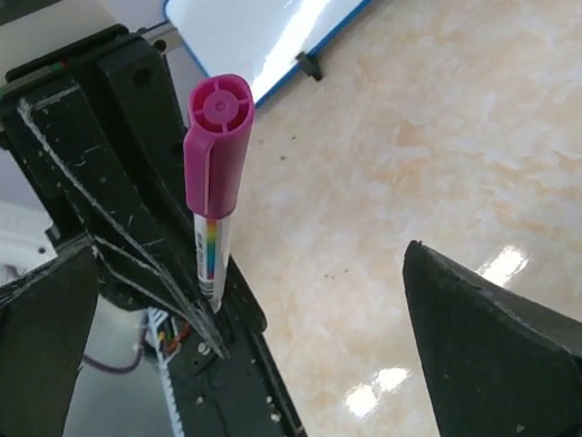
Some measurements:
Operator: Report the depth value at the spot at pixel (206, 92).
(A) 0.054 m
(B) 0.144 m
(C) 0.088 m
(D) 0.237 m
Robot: (C) 0.088 m
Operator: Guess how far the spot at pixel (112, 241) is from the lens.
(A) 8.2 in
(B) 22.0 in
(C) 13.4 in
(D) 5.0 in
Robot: (A) 8.2 in
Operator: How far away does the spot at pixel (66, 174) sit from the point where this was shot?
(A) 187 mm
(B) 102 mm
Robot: (A) 187 mm
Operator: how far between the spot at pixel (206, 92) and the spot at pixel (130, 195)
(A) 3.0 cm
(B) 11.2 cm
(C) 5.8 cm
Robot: (B) 11.2 cm
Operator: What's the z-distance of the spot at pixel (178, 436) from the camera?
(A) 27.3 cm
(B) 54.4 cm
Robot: (B) 54.4 cm
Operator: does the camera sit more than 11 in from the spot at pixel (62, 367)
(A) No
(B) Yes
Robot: (A) No
